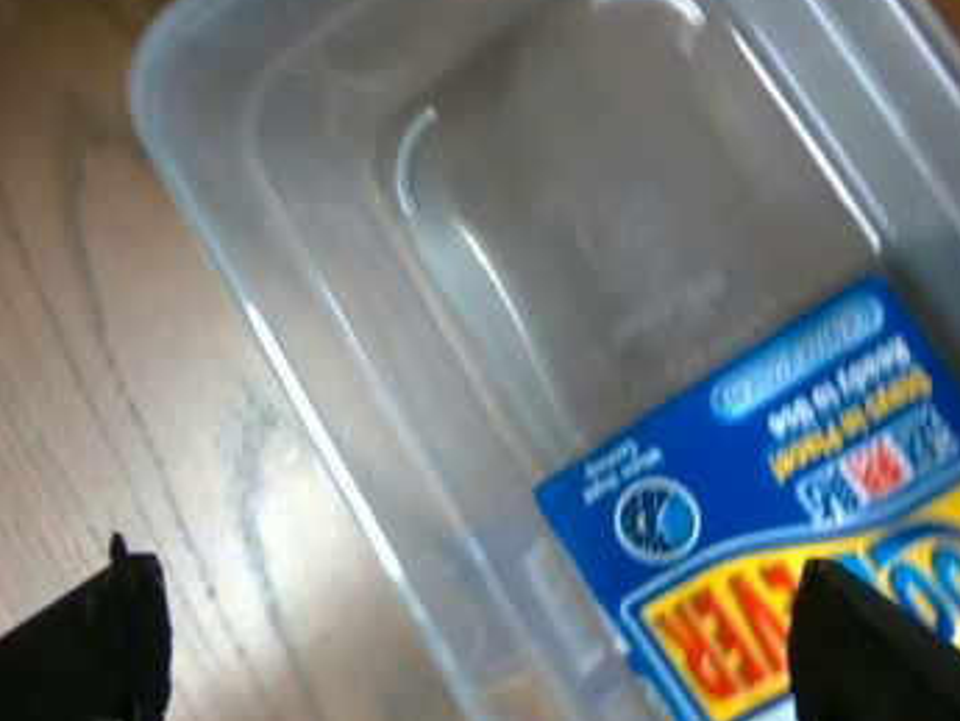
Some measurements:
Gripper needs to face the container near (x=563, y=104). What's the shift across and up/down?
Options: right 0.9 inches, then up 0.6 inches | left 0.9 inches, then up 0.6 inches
right 0.9 inches, then up 0.6 inches
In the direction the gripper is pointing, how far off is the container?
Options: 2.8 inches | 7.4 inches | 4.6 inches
7.4 inches
